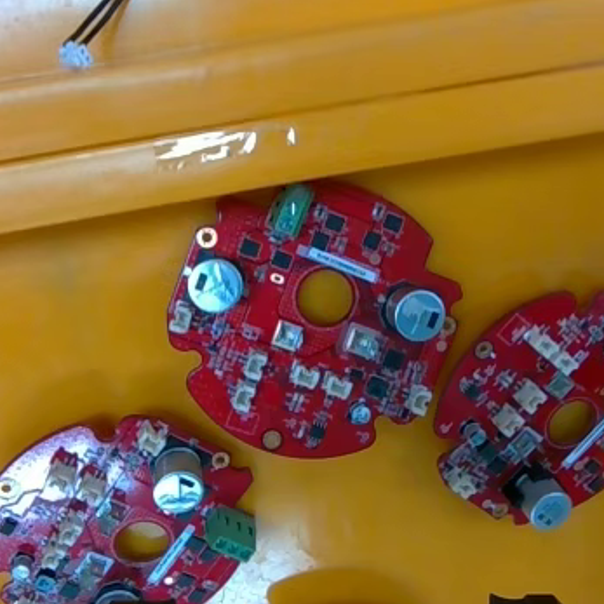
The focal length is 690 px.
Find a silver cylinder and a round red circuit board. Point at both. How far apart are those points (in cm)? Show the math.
Silver cylinder: at (180, 481), depth: about 21.4 cm
Round red circuit board: at (498, 411), depth: about 23.5 cm
Offset across the image: about 10.6 cm
Depth offset = 23.5 - 21.4 = 2.1 cm
Distance = sqrt(offset across the image^2 + depth offset^2) = sqrt(10.6^2 + 2.1^2) = 10.8 cm
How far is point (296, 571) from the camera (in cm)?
25.9
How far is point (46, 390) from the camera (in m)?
0.228
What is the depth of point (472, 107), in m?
0.154
